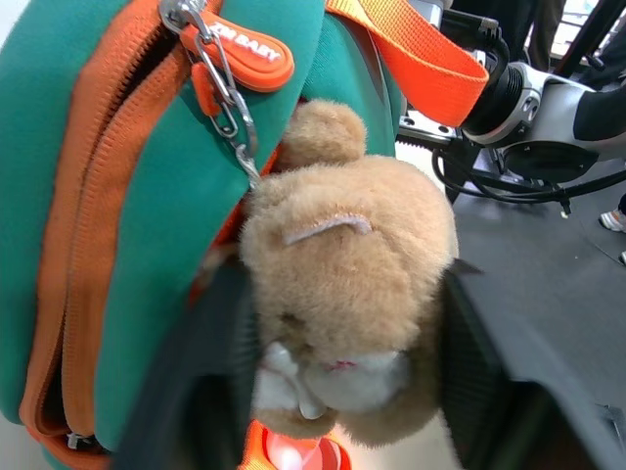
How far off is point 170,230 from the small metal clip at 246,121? Looks like 2.8 centimetres.
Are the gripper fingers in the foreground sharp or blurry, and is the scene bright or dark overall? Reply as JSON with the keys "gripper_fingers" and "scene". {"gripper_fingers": "blurry", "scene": "bright"}
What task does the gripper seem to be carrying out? The gripper seems to be grasping or releasing a small plush toy that hangs from a bag.
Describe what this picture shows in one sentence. A tan plush toy hangs on a metal chain from a green bag with orange trim, between two dark gripper fingers, with robotic equipment and a grey floor in the background.
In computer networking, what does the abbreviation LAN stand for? Local area network
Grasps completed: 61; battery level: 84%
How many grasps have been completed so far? 61 grasps have been completed so far.
